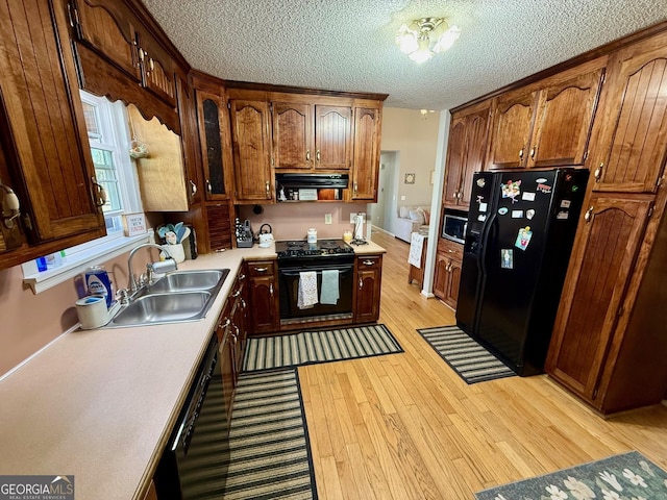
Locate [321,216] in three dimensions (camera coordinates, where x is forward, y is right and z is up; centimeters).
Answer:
(321, -14, 40)

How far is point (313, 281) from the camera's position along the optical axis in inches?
104

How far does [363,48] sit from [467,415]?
2.60 metres

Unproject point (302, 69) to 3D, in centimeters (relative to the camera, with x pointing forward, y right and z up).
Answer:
(215, -24, 144)

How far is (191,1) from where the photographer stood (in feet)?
4.38

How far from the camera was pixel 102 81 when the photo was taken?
105cm

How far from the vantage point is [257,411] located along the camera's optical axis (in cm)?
189

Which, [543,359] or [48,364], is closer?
[48,364]

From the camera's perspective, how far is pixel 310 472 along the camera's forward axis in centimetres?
150

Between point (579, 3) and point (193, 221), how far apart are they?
286 centimetres

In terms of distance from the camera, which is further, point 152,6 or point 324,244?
point 324,244

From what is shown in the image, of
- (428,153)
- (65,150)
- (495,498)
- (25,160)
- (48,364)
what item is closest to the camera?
(25,160)

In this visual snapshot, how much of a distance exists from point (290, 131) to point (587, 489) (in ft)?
10.6

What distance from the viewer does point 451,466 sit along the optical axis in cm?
154

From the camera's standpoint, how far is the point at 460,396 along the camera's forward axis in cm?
205

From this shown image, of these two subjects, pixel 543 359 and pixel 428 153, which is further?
pixel 428 153

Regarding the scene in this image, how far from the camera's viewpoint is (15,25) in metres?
0.70

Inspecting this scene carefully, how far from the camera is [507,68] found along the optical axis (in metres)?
2.07

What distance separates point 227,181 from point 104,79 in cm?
154

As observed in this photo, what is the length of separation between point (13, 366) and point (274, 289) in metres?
1.75

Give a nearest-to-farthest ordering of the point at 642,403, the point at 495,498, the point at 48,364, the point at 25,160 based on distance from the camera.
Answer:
the point at 25,160 < the point at 48,364 < the point at 495,498 < the point at 642,403

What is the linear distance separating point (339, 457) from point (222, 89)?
9.80 ft

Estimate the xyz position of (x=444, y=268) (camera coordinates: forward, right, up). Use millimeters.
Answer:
(3422, 1406, -231)
